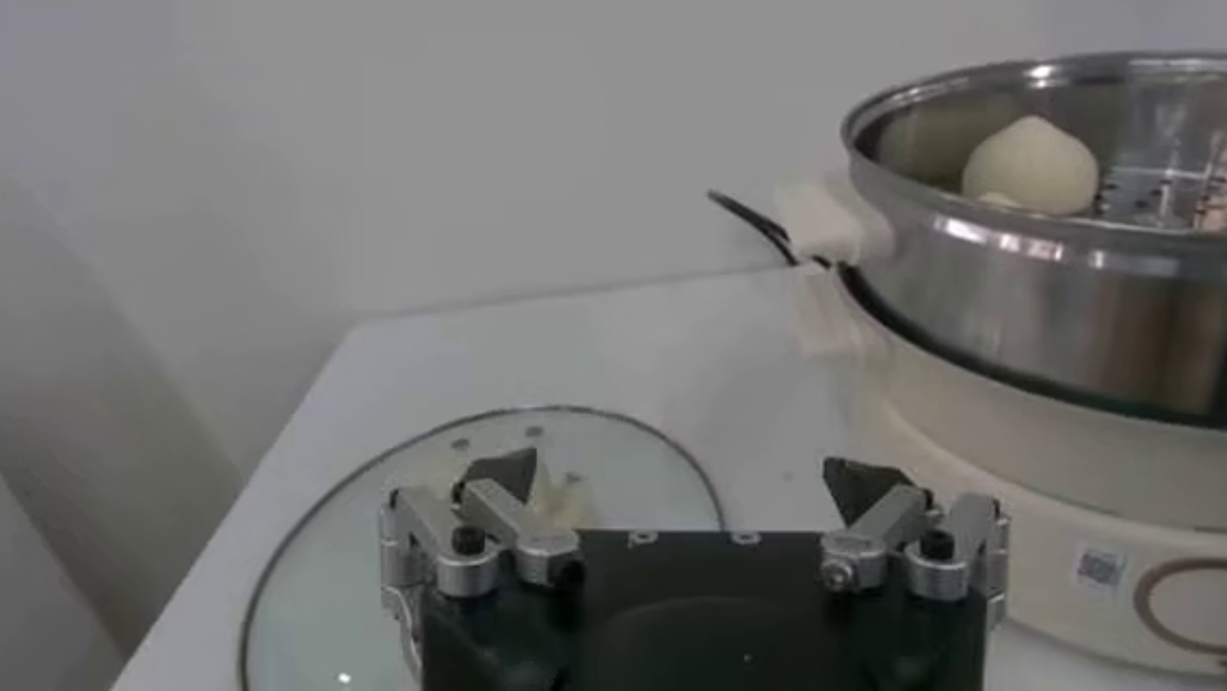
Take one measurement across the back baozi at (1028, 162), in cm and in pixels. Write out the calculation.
True size ≈ 7.1 cm
Edge pixels: (974, 150), (1098, 178)
Apparent size = sqrt((1098 - 974)^2 + (178 - 150)^2) = 127 px
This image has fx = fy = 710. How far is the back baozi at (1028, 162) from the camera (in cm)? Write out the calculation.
Depth = focal length * true size / apparent size = 710 * 7.1 / 127 = 39.7 cm
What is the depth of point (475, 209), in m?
0.68
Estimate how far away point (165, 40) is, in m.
0.60
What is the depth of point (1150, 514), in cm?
28.7
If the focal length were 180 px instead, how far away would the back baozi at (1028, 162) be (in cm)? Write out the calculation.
Depth = focal length * true size / apparent size = 180 * 7.1 / 127 = 10.1 cm
